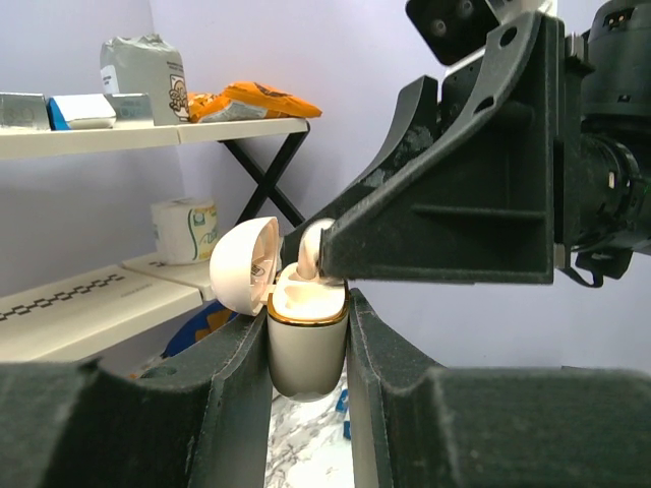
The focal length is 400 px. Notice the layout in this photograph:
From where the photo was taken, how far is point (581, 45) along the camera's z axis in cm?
14.7

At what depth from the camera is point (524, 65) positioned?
139 mm

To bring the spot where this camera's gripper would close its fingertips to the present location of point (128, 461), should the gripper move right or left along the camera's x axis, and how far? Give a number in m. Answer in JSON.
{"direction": "left", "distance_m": 0.016}

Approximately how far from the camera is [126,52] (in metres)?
0.517

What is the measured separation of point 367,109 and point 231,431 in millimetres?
645

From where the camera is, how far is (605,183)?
0.177 meters

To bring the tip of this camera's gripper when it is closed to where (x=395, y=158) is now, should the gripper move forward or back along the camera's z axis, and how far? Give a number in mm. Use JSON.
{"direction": "forward", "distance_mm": 31}

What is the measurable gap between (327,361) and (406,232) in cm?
5.1

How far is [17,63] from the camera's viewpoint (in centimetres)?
56.0

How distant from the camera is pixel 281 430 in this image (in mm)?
581

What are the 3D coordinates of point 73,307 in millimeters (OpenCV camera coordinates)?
(-321, 74, 497)

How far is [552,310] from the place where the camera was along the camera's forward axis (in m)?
0.634

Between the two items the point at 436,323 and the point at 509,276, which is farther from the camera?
the point at 436,323

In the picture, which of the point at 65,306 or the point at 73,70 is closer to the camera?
the point at 65,306

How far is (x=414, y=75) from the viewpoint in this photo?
0.615 meters

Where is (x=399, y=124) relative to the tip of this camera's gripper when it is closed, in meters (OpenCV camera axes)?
(0.041, -0.080, 0.046)

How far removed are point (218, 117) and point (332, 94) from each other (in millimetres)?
213

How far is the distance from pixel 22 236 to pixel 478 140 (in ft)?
2.153

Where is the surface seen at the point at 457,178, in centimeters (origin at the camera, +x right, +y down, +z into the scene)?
(4.6, -2.5, 14.1)

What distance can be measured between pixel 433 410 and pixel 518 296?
68.6 centimetres

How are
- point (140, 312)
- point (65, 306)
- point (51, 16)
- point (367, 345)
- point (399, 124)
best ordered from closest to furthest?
point (367, 345)
point (399, 124)
point (140, 312)
point (65, 306)
point (51, 16)

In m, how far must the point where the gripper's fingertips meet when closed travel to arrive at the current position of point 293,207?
0.583

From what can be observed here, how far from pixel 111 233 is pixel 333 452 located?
0.514m

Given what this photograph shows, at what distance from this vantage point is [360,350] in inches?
3.51

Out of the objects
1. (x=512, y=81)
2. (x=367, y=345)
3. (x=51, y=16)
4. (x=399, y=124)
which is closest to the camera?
(x=367, y=345)

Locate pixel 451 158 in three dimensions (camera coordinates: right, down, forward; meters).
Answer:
(0.043, -0.032, 0.141)

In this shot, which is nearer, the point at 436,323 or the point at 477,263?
the point at 477,263
